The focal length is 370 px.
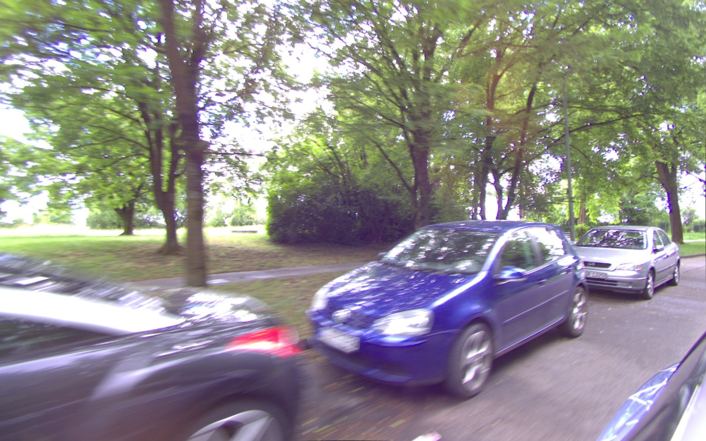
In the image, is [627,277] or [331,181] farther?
[331,181]

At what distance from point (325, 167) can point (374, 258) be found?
15389 mm

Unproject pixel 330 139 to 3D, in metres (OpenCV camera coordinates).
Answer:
(-0.60, -2.48, 12.20)

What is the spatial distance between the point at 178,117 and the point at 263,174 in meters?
11.4

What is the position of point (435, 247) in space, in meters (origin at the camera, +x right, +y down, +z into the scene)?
(1.26, 0.43, 5.27)

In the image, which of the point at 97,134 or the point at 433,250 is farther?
the point at 97,134

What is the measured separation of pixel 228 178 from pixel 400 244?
14.6 metres

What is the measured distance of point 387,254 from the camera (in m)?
4.68

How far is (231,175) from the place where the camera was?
17.6 metres

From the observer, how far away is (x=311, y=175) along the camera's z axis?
63.2 ft

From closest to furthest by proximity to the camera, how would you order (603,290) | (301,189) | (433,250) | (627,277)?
1. (433,250)
2. (627,277)
3. (603,290)
4. (301,189)

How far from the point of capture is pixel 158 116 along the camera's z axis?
633cm

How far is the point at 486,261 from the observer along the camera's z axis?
18.4ft

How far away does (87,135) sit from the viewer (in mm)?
13713

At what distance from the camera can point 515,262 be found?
15.1 feet

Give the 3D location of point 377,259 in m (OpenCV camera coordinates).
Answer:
(0.36, 0.52, 4.55)

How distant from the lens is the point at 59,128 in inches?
481

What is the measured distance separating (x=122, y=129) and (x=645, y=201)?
181ft

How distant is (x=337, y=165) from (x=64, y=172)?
11.6 meters

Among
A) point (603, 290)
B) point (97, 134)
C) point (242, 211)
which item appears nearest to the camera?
point (603, 290)

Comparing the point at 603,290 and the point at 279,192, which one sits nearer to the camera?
the point at 603,290

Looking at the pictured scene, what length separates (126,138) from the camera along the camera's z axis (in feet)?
42.2

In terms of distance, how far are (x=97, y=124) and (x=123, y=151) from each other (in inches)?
129
